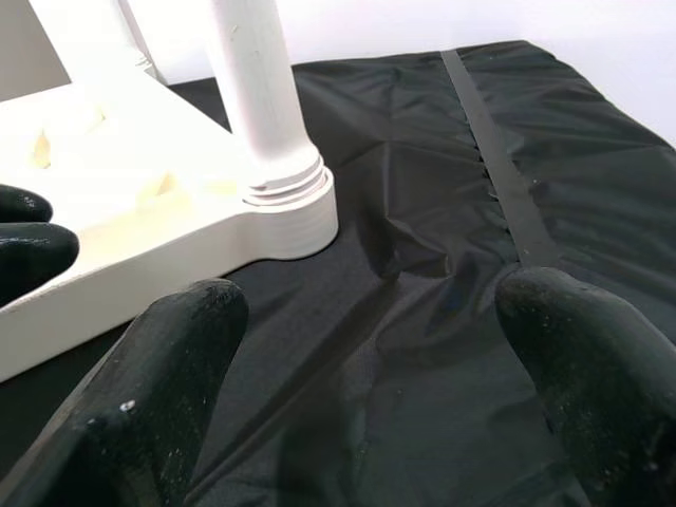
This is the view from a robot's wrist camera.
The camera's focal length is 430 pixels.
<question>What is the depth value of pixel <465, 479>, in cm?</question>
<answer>12.7 centimeters.</answer>
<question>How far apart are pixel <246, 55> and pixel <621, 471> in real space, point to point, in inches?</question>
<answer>About 7.0 inches apart.</answer>
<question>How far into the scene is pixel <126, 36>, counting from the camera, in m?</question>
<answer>Looks like 0.566 meters.</answer>
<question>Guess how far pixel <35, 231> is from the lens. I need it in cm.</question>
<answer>I'd say 13.1 centimeters.</answer>
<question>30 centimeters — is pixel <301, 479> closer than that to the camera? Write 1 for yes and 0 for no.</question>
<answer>1</answer>
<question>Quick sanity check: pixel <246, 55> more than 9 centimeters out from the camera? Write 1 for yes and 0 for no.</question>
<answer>1</answer>
